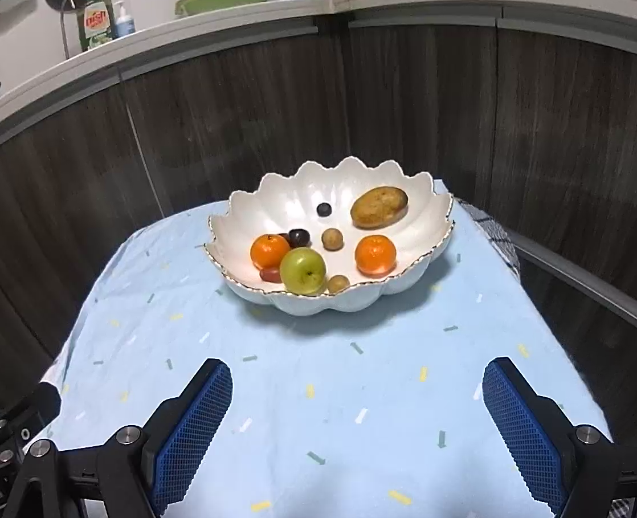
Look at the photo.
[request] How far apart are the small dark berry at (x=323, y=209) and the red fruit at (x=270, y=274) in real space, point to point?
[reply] Just about 14.6 centimeters.
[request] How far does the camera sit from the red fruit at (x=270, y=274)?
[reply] Looks like 39.5 centimeters.
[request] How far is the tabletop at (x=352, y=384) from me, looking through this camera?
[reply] It's roughly 28.4 centimeters from the lens.
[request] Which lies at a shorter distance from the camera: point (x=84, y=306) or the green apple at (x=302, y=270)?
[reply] The green apple at (x=302, y=270), by the look of it.
